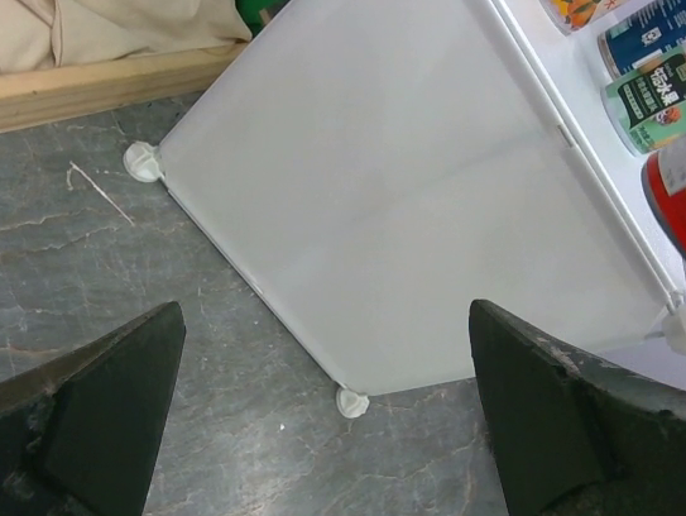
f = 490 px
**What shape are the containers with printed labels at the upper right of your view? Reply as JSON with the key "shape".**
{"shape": "cylinder"}

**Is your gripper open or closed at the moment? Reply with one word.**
Open

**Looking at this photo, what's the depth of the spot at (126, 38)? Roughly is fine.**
16 in

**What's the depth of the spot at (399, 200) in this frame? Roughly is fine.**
13 in

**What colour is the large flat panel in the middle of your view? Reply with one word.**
White

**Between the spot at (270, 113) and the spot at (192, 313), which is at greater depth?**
the spot at (192, 313)

